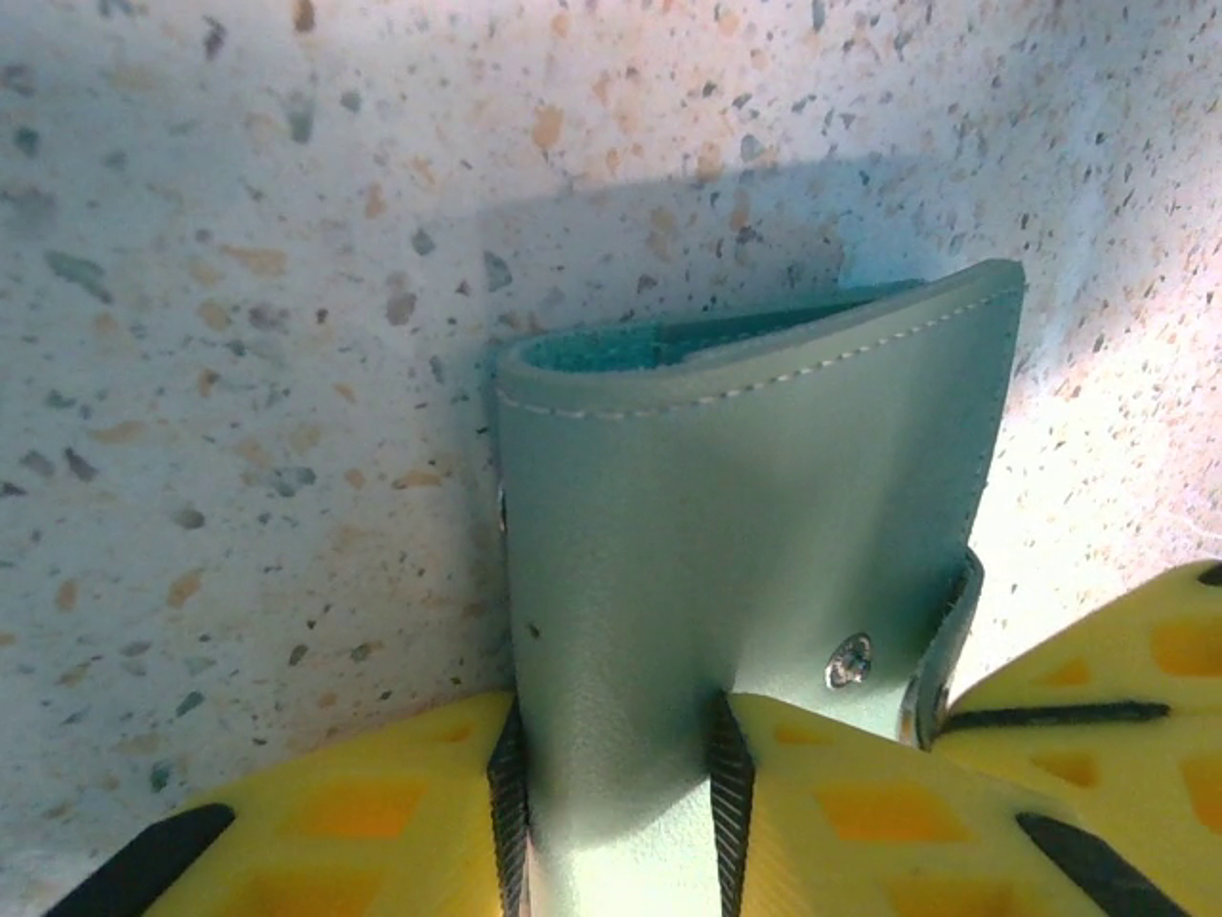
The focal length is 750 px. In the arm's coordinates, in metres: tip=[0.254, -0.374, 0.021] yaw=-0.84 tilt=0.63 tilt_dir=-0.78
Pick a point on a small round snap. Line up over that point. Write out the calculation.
Small round snap: at (850, 661)
Spot straight below the gripper: (620, 730)
Offset right in the picture ≈ 0.037 m
Offset up in the picture ≈ -0.002 m
Picture right, in the arm's axes = (cos(yaw), sin(yaw)) = (cos(-0.84), sin(-0.84)) = (0.667, -0.745)
Picture up, in the arm's axes = (-sin(yaw), cos(yaw)) = (0.745, 0.667)
Move = offset right × picture right + offset up × picture up = 0.037 × (0.667, -0.745) + (-0.002) × (0.745, 0.667) = (0.023, -0.029) m
Goal = tip + move = (0.254, -0.374) + (0.023, -0.029) = (0.277, -0.403) m
Length of the move = √(0.023² + (-0.029)²) = 0.037 m
Lined up before the move (within 0.02 m)? 0.037 ≥ 0.02, so no
